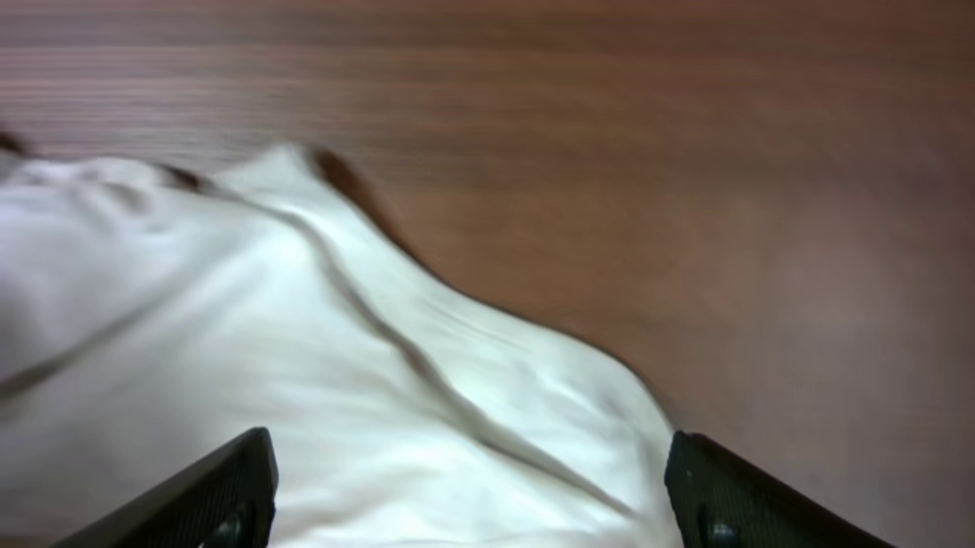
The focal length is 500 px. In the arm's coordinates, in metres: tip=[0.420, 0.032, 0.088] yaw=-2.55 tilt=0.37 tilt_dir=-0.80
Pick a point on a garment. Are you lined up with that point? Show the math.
Garment: at (221, 311)
Spot straight below the gripper: (501, 346)
Offset right in the image ≈ -0.116 m
Offset up in the image ≈ 0.012 m
Image right, in the arm's axes = (cos(yaw), sin(yaw)) = (cos(-2.55), sin(-2.55)) = (-0.830, -0.558)
Image up, in the arm's axes = (-sin(yaw), cos(yaw)) = (0.558, -0.830)
Move = offset right × image right + offset up × image up = -0.116 × (-0.830, -0.558) + 0.012 × (0.558, -0.830) = (0.103, 0.055) m
Goal = tip + move = (0.420, 0.032) + (0.103, 0.055) = (0.523, 0.087) m
Length of the move = √(0.103² + 0.055²) = 0.117 m
Lined up (within 0.02 m)? 0.117 ≥ 0.02, so no
